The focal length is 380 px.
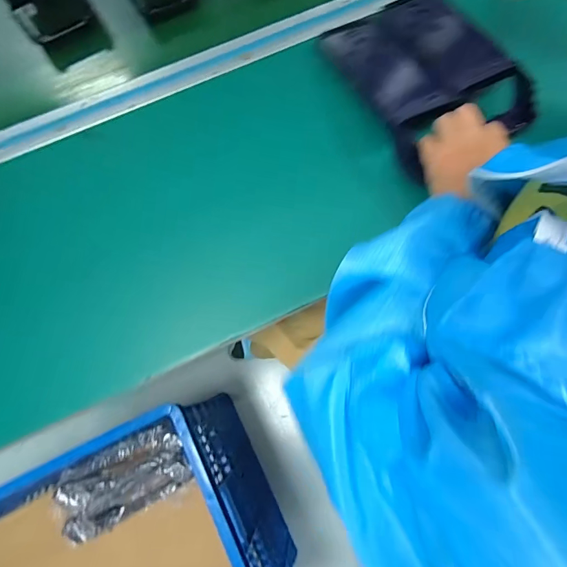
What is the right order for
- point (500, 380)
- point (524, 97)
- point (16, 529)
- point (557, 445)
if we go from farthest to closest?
1. point (16, 529)
2. point (524, 97)
3. point (500, 380)
4. point (557, 445)

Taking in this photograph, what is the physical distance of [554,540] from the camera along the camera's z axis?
0.118 meters

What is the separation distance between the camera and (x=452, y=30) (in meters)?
0.415

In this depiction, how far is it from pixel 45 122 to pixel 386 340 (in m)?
0.458

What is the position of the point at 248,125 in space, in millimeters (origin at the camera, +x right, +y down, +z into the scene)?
(-38, -193, 457)

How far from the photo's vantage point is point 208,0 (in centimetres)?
48.3

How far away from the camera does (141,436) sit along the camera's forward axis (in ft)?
2.603

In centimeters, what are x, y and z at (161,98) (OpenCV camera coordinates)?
(-14.1, -22.3, 46.2)

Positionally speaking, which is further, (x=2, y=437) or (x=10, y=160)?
(x=10, y=160)

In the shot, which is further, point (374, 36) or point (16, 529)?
point (16, 529)

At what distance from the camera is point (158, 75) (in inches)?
18.23

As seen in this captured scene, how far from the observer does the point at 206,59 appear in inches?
18.32

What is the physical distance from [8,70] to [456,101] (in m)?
0.550

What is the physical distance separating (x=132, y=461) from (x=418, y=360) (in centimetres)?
70.6

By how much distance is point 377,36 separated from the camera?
1.390 ft

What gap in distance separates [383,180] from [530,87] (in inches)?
6.97

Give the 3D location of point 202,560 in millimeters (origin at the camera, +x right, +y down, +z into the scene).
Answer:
(-182, 649, 948)

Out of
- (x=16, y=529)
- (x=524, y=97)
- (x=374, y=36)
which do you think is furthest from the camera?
(x=16, y=529)

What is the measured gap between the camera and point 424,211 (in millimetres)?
318

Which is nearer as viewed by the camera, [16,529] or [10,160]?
[10,160]

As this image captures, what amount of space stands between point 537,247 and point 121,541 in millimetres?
1079

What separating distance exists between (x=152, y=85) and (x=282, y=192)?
0.652 feet

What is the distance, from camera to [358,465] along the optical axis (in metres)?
0.236
